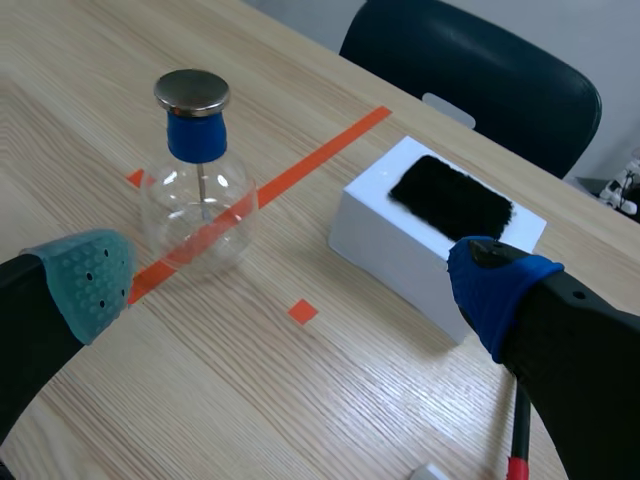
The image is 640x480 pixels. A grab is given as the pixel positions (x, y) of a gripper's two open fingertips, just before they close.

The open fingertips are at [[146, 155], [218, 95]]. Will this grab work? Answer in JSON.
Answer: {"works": true}

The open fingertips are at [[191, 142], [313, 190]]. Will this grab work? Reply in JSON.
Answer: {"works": false, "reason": "finger_hits_object"}

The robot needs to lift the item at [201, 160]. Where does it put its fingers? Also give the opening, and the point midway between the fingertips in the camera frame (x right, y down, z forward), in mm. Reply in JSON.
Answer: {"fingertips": [[144, 143], [248, 140]], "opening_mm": 67, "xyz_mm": [-86, -65, 263]}

